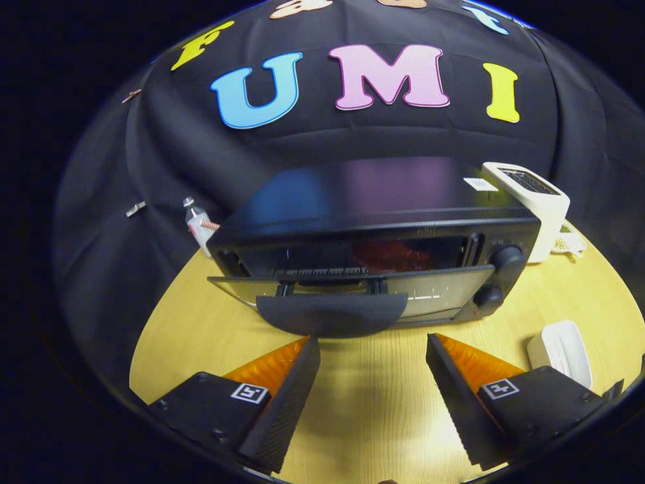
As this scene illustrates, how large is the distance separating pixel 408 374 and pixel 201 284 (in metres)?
0.478

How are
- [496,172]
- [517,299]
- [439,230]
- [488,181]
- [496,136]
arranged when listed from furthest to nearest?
[496,136] > [496,172] > [517,299] > [488,181] > [439,230]

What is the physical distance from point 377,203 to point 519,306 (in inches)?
11.39

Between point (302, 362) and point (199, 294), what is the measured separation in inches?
17.18

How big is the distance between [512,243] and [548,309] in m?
0.223

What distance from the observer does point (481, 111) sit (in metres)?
0.446

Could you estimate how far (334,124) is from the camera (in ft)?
1.895

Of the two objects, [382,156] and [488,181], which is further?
[382,156]

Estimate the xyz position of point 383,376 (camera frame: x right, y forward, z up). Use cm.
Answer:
(6.4, 21.3, -18.8)

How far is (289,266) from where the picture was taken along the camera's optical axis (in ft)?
1.135

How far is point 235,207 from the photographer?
76.7cm

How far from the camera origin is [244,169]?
26.97 inches

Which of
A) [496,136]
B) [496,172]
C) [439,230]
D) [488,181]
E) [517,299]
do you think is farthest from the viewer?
[496,136]

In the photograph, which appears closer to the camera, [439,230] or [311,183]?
[439,230]

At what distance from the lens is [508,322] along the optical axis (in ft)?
0.682

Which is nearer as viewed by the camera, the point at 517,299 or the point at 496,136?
the point at 517,299

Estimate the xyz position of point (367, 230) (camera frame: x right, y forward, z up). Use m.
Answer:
(0.034, 0.165, 0.010)

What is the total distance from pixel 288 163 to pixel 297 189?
468mm

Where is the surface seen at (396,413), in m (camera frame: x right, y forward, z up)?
(0.068, 0.164, -0.223)

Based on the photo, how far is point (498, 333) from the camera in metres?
0.202

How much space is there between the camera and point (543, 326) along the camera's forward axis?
0.560 feet

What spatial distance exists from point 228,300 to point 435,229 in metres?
0.401

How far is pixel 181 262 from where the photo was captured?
0.810 meters
